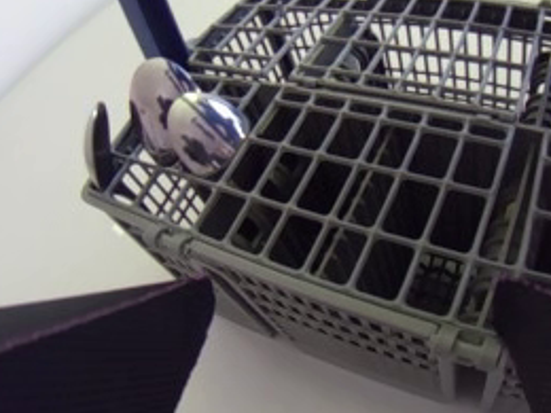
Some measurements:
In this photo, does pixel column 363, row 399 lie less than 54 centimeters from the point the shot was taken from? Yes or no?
Yes.
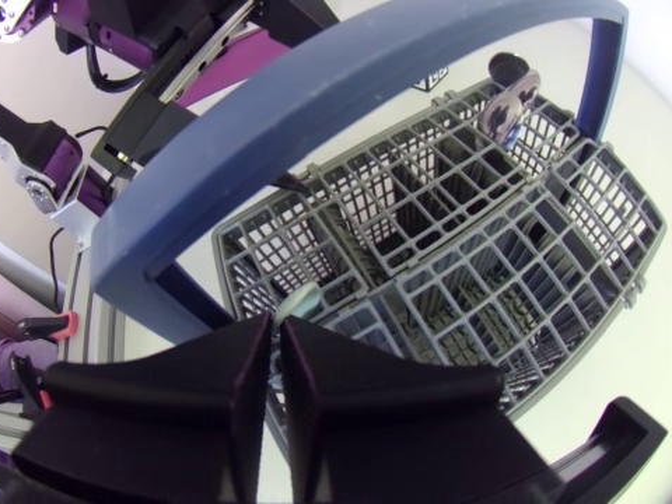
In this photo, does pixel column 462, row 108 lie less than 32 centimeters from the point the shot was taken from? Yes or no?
Yes.
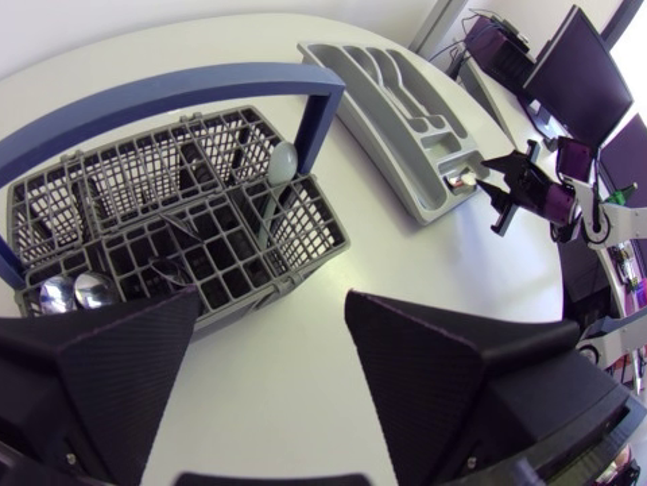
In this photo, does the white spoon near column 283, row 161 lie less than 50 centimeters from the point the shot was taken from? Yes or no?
Yes.
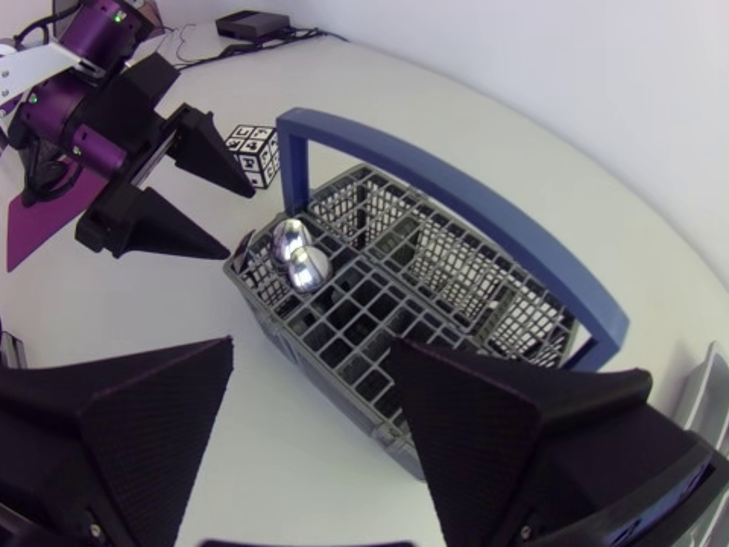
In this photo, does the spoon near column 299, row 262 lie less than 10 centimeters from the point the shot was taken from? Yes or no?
No.
